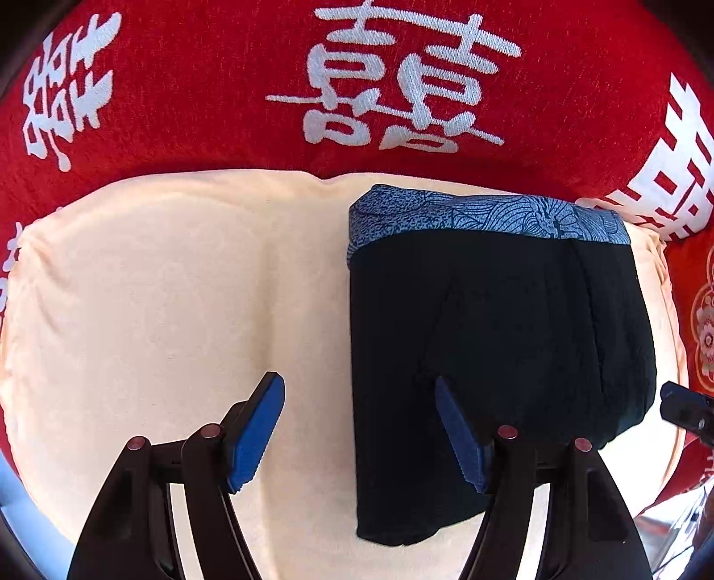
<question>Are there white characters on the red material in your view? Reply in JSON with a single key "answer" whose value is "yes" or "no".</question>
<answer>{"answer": "yes"}</answer>
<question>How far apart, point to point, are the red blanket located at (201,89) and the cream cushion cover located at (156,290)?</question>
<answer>approx 17.2 cm</answer>
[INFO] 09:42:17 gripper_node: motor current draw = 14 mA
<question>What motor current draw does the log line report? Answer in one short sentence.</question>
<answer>The log line reports a motor current draw of 14 mA.</answer>
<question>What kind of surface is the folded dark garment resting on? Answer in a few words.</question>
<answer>A soft, cream-coloured cloth</answer>
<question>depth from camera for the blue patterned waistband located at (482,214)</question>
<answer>The depth is 14.7 cm.</answer>
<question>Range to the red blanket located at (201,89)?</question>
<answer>Maybe 14.7 cm.</answer>
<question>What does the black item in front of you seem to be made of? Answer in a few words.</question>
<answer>Soft fabric</answer>
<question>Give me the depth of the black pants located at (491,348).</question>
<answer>Somewhere near 13.2 cm.</answer>
